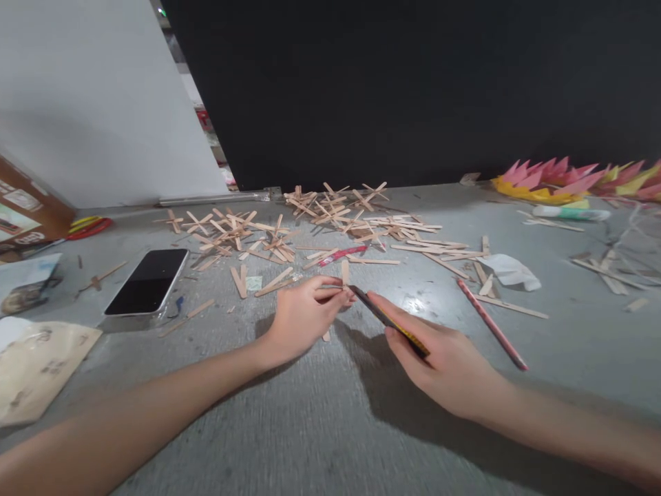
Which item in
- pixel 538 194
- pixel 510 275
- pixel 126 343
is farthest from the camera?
pixel 538 194

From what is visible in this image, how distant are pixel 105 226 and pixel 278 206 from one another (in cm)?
44.6

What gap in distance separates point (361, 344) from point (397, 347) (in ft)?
0.235

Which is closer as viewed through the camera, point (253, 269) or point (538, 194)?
point (253, 269)

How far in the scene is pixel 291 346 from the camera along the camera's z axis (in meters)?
0.245

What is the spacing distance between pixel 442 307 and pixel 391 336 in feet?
0.459

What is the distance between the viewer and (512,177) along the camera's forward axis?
620 mm

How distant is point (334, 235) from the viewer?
0.484 meters

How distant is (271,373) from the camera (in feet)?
0.870

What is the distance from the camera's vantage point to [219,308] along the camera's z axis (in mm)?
326

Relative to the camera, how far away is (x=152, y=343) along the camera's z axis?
28.1cm

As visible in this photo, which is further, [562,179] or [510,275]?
[562,179]

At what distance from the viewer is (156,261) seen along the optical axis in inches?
13.73

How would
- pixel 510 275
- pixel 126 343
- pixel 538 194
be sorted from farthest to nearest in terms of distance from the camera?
pixel 538 194, pixel 510 275, pixel 126 343

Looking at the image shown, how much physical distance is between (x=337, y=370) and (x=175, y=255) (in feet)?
1.166

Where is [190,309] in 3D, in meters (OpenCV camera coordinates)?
(-0.227, 0.132, 0.322)

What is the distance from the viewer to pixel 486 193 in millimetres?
646

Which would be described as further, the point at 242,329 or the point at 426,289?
the point at 426,289

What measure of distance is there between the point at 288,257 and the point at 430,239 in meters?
0.301

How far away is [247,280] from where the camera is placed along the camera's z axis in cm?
37.3

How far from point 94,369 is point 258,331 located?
0.722 ft

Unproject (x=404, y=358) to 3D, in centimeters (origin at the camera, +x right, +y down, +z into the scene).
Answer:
(7.4, 15.0, 23.5)

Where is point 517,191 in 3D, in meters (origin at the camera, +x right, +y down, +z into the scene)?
(0.464, -0.190, 0.617)
